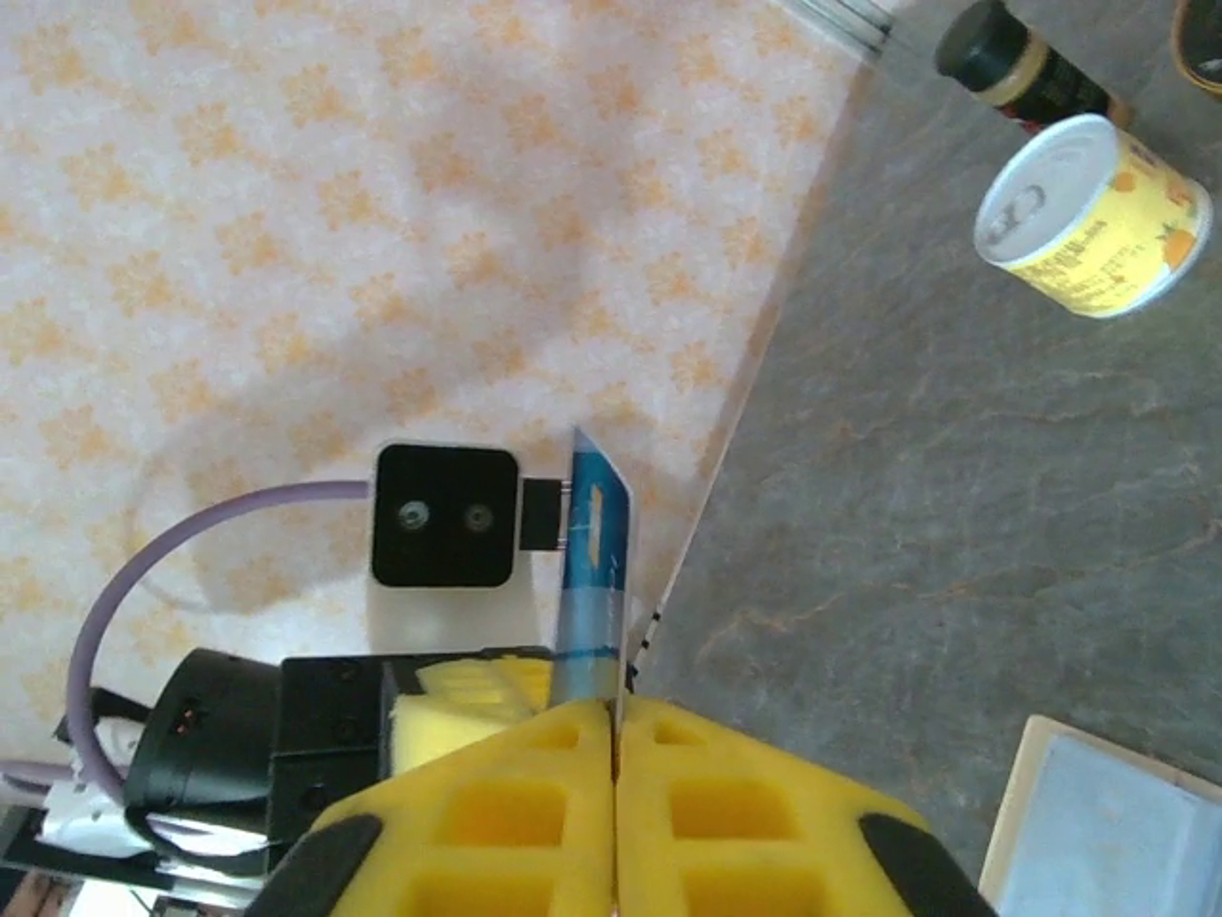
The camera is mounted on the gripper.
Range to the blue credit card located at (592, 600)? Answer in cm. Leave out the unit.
9.8
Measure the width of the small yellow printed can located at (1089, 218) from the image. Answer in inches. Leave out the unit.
3.8
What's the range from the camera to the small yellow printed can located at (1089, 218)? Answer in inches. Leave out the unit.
12.7
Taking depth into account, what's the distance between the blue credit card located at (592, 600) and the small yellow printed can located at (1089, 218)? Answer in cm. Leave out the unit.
33.1
